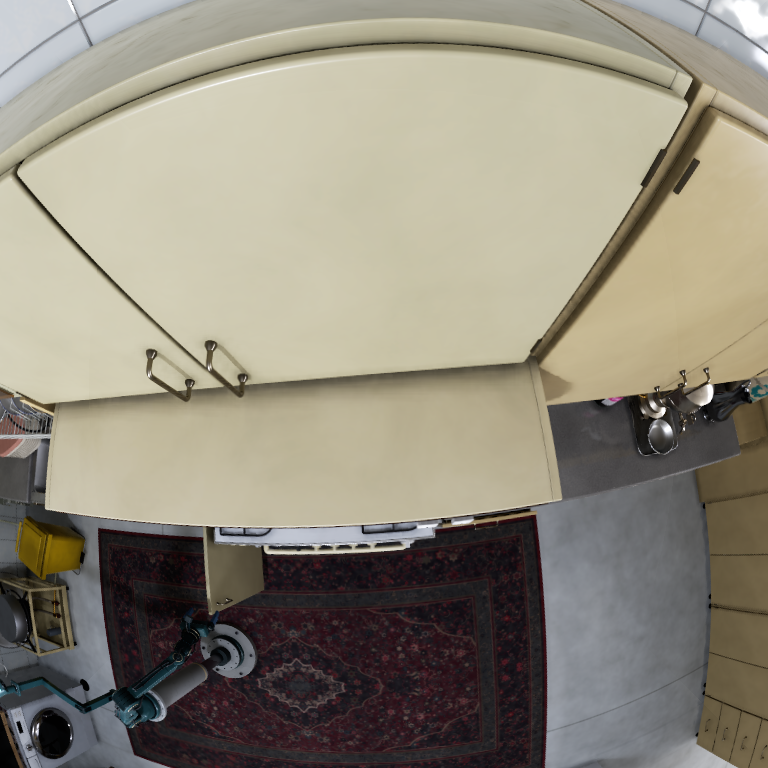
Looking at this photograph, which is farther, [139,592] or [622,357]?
[139,592]

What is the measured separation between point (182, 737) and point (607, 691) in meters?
2.921

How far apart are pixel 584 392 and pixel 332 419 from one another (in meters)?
0.511

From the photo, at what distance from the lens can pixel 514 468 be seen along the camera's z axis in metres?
0.482

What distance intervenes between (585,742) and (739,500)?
192.0cm

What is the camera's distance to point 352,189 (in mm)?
216

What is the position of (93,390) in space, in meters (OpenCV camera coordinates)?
(-0.469, 0.010, 0.480)

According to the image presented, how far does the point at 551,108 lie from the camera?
15.6 centimetres

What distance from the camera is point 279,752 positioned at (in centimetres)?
151.6

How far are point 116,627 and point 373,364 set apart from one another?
9.497 ft

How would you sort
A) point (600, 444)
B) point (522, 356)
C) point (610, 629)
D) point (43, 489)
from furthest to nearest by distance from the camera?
1. point (610, 629)
2. point (43, 489)
3. point (600, 444)
4. point (522, 356)

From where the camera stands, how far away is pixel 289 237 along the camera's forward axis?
0.252m

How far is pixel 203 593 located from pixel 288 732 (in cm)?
107.7

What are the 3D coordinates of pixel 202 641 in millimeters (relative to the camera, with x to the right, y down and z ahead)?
(-1134, 1608, 1767)

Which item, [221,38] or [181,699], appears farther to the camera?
[181,699]

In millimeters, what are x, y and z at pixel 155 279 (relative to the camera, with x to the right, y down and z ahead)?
(-195, -89, 270)

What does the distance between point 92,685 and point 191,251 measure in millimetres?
3493

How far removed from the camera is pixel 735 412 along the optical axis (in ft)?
4.584

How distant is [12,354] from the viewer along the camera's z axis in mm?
333

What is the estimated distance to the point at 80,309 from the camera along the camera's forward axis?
28.5 centimetres

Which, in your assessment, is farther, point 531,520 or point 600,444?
point 531,520

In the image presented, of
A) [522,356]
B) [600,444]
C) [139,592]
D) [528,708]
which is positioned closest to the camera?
[522,356]

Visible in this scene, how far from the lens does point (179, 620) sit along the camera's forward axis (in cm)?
184.5
